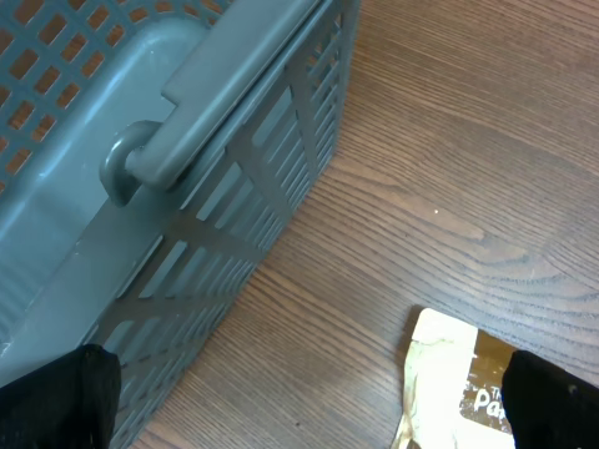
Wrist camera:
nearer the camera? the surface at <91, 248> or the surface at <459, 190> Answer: the surface at <91, 248>
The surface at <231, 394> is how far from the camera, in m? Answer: approximately 0.347 m
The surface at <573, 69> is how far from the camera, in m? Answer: approximately 0.361 m
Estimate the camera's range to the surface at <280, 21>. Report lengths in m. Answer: approximately 0.112 m
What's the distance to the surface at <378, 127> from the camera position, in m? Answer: approximately 0.376 m
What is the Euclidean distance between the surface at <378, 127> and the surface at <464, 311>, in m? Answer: approximately 0.179 m
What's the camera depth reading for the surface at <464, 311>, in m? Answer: approximately 0.334 m
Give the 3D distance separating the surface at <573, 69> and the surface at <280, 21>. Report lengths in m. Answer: approximately 0.367 m
